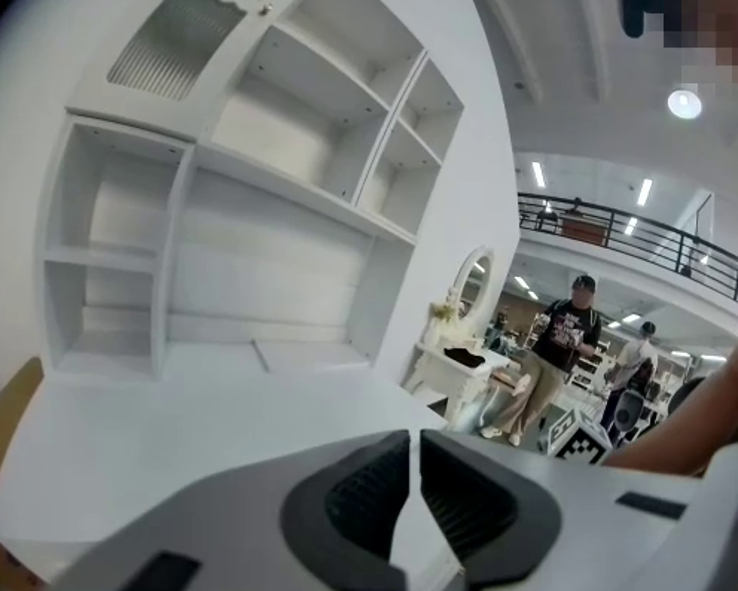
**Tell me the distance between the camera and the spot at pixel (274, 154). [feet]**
2.1 ft.

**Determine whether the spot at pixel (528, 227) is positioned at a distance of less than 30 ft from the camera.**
Yes.

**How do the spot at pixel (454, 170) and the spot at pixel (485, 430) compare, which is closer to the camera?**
The spot at pixel (454, 170).

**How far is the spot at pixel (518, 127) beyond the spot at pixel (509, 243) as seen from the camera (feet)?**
5.0 ft.

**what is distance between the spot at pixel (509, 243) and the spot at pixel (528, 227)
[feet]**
8.8 ft.

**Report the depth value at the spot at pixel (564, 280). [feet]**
12.2 ft.

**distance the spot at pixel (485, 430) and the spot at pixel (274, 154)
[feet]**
8.0 ft.

